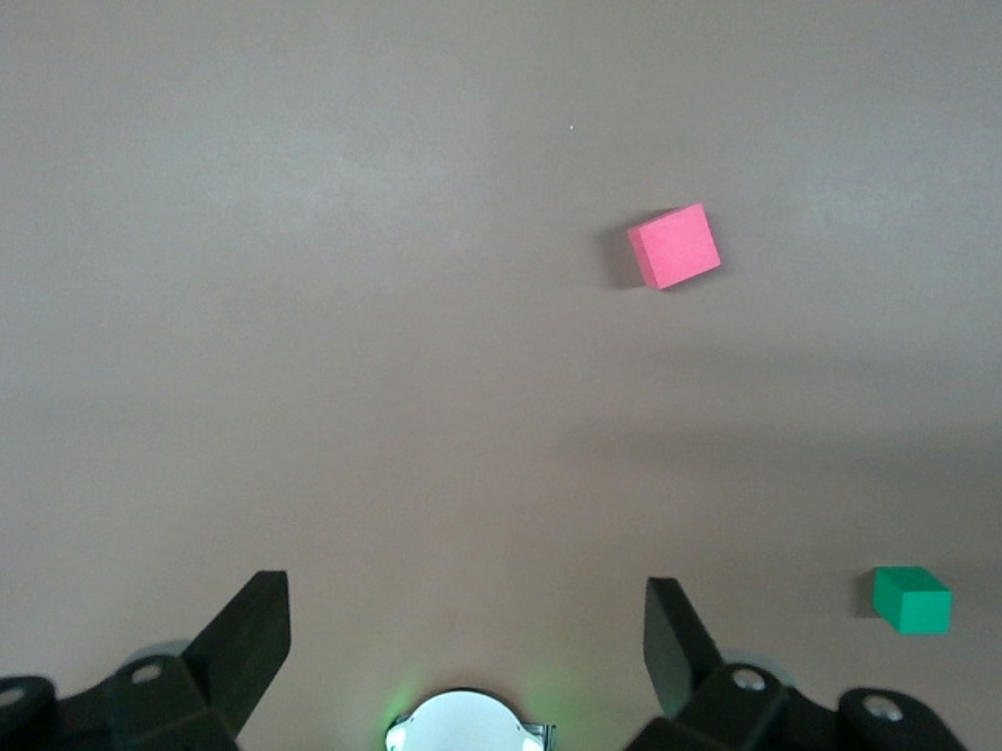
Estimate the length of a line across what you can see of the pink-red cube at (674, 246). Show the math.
Actual size ≈ 6.2 cm
Edge pixels: (663, 214), (686, 279)
Size in the image = √((686 − 663)² + (279 − 214)²) = 69 px
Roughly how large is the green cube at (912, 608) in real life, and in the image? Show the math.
Actual size ≈ 6.9 cm
Edge pixels: (912, 567), (912, 634)
Size in the image = 634 − 567 = 67 px
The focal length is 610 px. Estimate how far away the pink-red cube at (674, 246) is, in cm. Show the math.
Distance from the camera = focal length × actual size / size in the image = 610 × 6.2 / 69 = 54.8 cm
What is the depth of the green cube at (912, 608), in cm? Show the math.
Distance from the camera = focal length × actual size / size in the image = 610 × 6.9 / 67 = 62.8 cm
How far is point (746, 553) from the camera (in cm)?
66.6
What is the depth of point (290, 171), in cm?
59.8
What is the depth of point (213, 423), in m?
0.656
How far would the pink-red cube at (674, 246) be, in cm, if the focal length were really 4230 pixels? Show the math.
Distance from the camera = focal length × actual size / size in the image = 4230 × 6.2 / 69 = 380.1 cm
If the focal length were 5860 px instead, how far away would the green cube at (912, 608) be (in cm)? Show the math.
Distance from the camera = focal length × actual size / size in the image = 5860 × 6.9 / 67 = 603.5 cm
